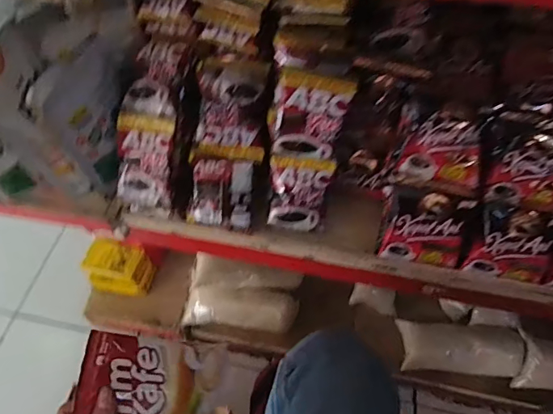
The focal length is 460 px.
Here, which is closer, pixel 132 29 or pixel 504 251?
pixel 504 251

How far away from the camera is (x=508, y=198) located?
0.49 metres

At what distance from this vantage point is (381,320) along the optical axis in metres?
0.91

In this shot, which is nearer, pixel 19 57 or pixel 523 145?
pixel 523 145

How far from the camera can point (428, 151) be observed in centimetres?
48.6

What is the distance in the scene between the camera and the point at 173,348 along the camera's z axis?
1.454ft

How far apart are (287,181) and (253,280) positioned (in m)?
0.41

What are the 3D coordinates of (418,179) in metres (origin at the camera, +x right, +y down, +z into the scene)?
(0.154, -0.030, 0.495)

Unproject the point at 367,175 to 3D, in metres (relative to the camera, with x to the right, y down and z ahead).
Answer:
(0.113, -0.039, 0.565)

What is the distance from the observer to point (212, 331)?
3.057 feet

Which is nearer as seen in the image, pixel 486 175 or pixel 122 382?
pixel 122 382

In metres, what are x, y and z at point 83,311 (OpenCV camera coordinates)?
(-0.427, 0.232, 1.010)

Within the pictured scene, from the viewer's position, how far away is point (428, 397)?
0.91 m

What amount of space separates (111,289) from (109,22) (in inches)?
23.67

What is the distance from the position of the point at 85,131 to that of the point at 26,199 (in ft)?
0.55

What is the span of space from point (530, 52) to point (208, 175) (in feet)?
1.30

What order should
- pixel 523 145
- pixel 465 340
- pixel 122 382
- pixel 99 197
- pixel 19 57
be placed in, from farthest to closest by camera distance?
pixel 465 340, pixel 99 197, pixel 19 57, pixel 523 145, pixel 122 382

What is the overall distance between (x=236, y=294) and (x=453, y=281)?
463 millimetres

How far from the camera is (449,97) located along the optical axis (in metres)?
0.50

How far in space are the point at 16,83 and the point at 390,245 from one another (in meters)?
0.46

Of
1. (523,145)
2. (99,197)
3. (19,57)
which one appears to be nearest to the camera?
(523,145)

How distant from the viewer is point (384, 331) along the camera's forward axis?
904mm

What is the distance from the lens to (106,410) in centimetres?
39.4
